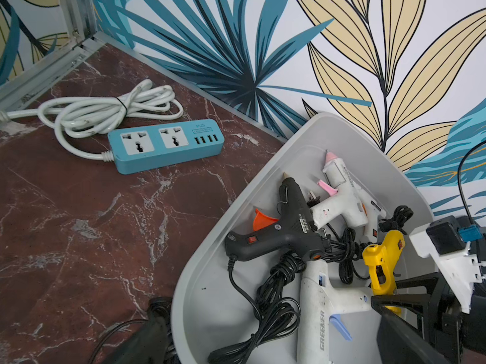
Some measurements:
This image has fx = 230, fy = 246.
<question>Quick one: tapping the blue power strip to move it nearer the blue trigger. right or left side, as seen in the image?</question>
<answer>left</answer>
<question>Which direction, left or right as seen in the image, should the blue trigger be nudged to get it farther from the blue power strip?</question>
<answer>right</answer>
